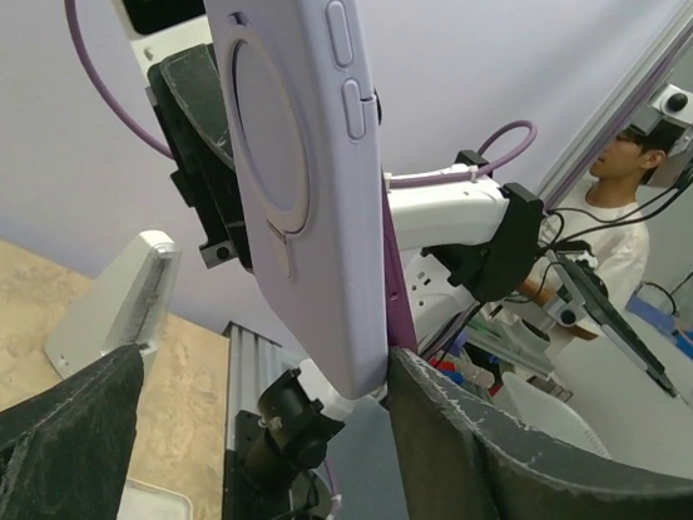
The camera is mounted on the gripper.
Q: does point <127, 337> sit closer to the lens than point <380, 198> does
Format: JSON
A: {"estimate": false}
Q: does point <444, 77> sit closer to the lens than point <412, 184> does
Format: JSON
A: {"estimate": false}
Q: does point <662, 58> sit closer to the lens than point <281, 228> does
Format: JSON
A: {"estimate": false}
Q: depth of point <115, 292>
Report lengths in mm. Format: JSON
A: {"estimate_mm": 557}
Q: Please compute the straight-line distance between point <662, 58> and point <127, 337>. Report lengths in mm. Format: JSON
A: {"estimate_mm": 763}
